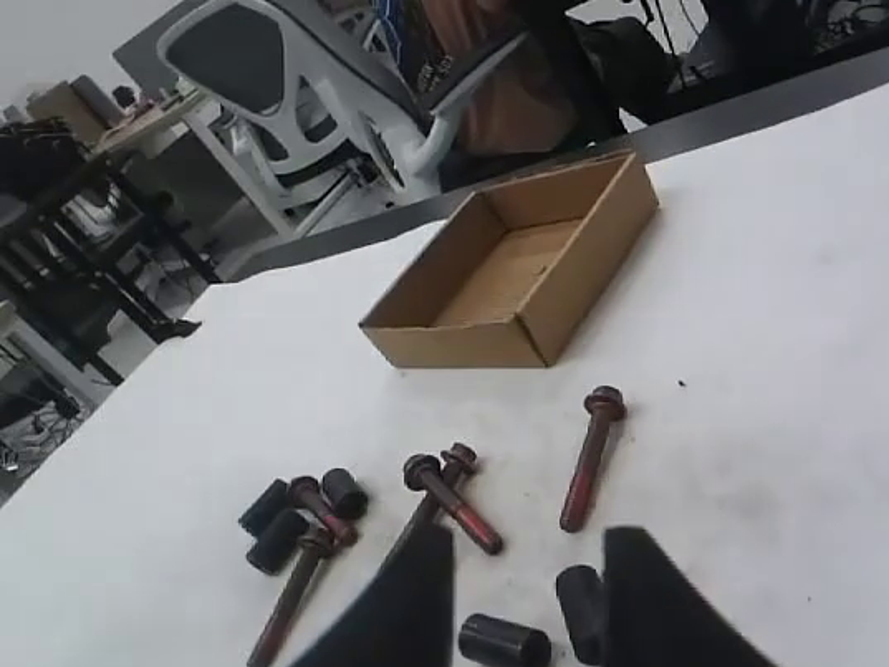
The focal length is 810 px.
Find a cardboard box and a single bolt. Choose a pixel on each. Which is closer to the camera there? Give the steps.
Cardboard box: at (456, 345), depth: about 48.3 cm
Single bolt: at (588, 455), depth: about 36.7 cm
Compare the depths: 36.7 < 48.3
Closer: single bolt
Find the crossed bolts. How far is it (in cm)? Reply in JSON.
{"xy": [456, 503], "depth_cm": 38.4}
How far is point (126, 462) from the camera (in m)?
0.68
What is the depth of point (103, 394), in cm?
196.7
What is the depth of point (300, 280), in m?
0.82
